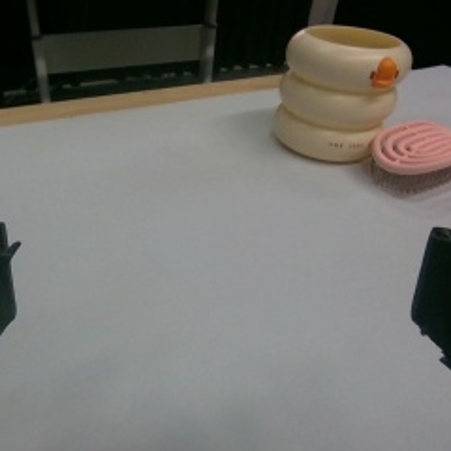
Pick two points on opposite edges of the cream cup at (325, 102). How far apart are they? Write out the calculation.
Real span ≈ 9.4 cm
Endpoints: (280, 94), (389, 114)
Span in pixels = √((389 − 280)² + (114 − 94)²) = 111 px
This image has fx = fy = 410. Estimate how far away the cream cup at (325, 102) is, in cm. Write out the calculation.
Distance from the camera = focal length × real span / span in pixels = 410 × 9.4 / 111 = 34.7 cm
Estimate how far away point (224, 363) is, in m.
0.20
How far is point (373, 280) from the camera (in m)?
0.26
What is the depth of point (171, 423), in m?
0.18
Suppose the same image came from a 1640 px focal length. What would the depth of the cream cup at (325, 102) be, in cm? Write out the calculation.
Distance from the camera = focal length × real span / span in pixels = 1640 × 9.4 / 111 = 138.9 cm
